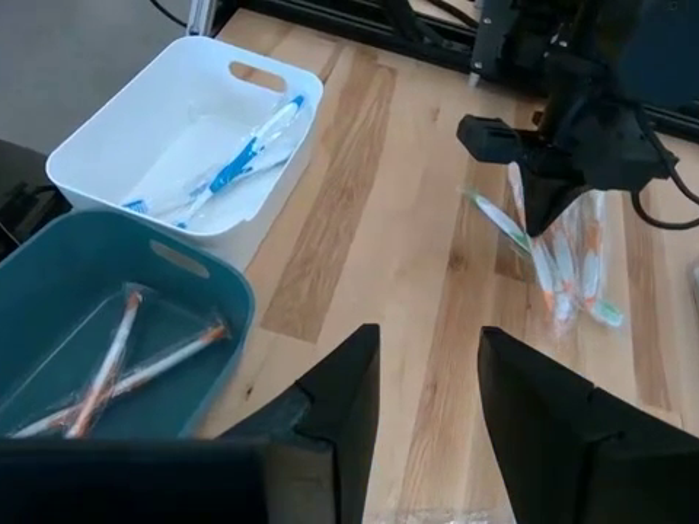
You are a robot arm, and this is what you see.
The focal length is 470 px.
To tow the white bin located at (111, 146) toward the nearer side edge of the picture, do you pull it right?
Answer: No
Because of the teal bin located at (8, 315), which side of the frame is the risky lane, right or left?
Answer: Left
